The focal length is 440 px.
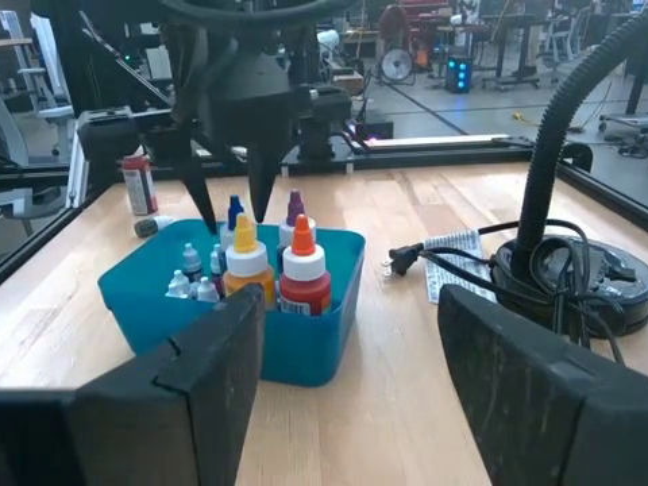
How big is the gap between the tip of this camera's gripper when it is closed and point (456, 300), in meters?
0.026

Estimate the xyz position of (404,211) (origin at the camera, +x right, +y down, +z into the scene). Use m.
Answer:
(0.105, -0.042, 0.584)

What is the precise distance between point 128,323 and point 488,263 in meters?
0.315

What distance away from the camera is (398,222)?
55.3 centimetres

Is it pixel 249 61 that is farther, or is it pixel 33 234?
pixel 33 234

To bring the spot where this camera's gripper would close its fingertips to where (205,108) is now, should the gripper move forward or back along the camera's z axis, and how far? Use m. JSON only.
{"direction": "forward", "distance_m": 0.143}

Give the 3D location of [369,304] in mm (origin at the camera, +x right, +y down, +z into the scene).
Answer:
(40, 55, 394)

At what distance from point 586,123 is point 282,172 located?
154.48 inches

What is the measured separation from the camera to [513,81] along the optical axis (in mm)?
4051

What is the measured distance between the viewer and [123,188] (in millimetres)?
713

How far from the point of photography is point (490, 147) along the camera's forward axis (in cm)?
77.3

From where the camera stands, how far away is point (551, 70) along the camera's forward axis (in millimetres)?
3964

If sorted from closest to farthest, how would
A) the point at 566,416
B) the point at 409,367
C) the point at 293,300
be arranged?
1. the point at 566,416
2. the point at 293,300
3. the point at 409,367

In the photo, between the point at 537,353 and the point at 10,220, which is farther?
the point at 10,220

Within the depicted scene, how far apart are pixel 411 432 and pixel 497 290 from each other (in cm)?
15.4

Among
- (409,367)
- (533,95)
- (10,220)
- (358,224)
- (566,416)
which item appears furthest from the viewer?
(533,95)

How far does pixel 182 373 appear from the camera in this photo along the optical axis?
0.063 meters

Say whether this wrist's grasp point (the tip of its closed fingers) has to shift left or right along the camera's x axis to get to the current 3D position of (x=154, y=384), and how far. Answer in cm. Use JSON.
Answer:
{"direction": "left", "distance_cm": 3.1}

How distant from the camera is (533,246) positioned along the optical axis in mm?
383

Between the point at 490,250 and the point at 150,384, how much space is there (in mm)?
442

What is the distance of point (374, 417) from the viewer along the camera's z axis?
281 millimetres

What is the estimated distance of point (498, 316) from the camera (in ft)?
0.282

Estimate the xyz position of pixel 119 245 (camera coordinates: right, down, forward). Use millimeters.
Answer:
(-247, 2, 522)

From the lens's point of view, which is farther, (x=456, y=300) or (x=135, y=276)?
(x=135, y=276)

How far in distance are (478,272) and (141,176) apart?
436 mm

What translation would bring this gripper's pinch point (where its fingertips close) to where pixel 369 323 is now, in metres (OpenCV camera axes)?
(0.030, 0.048, 0.260)

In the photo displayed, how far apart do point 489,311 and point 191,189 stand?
250 mm
